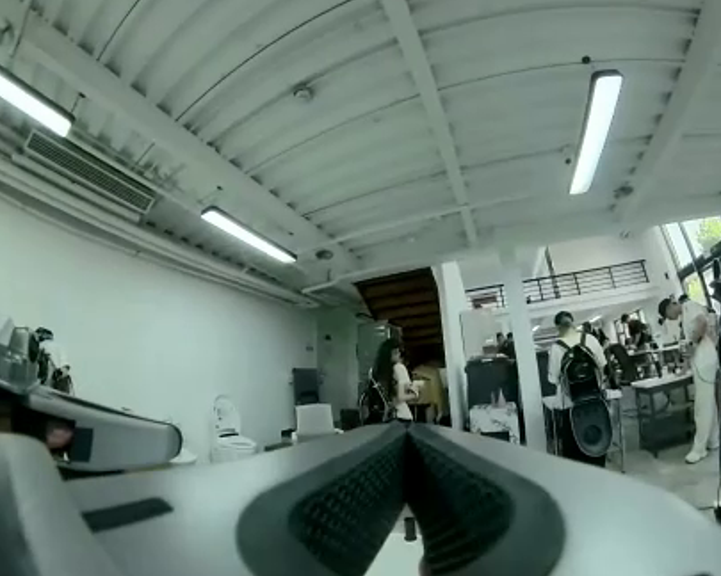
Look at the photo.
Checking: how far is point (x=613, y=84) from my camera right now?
approx. 92 centimeters
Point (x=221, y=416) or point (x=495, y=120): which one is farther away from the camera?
point (x=221, y=416)
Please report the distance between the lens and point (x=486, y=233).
approx. 331 centimeters
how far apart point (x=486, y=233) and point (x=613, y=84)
approx. 246 centimeters
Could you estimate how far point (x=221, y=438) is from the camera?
approx. 305 centimeters
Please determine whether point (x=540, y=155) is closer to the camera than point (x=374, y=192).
yes
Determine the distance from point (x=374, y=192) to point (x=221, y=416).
approx. 336 centimeters
